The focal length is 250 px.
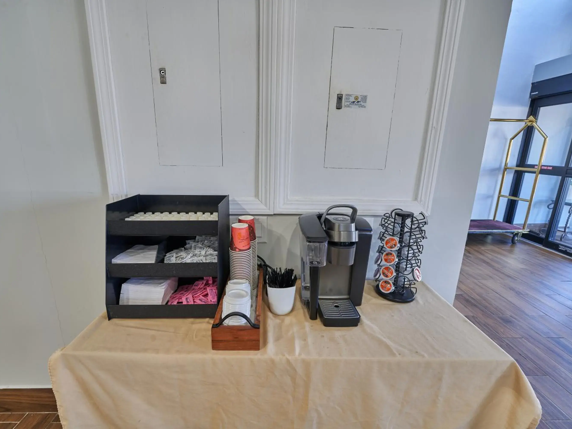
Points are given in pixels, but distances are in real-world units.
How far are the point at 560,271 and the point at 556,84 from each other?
2.54 metres

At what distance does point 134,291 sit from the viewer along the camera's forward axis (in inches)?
31.2

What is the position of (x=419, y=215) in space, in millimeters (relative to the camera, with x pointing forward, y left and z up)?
(1143, -591, -5)

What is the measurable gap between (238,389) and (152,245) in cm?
59

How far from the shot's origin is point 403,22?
3.17 ft

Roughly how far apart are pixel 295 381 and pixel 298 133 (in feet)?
2.80

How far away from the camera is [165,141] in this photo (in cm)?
99

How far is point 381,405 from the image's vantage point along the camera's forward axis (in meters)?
0.71

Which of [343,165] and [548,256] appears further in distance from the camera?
[548,256]

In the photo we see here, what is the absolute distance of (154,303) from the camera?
797 mm

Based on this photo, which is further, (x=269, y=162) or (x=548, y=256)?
(x=548, y=256)

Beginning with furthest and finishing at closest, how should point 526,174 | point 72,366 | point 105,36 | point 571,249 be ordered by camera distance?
point 526,174 > point 571,249 > point 105,36 > point 72,366

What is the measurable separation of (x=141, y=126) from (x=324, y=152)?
2.44ft

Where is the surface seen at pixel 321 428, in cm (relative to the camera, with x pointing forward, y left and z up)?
(72, -10, -61)

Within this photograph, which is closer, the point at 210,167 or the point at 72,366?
the point at 72,366

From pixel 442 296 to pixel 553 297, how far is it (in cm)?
217

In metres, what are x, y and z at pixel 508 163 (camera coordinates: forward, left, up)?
(4.08, -3.48, 0.80)

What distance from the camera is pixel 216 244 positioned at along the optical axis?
2.91 feet

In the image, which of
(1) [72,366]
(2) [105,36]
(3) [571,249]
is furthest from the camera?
(3) [571,249]

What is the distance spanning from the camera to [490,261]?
3.19 meters

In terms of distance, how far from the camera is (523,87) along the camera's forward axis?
3916 mm

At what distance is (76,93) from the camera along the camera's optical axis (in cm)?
93

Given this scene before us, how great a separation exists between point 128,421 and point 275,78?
1213 mm
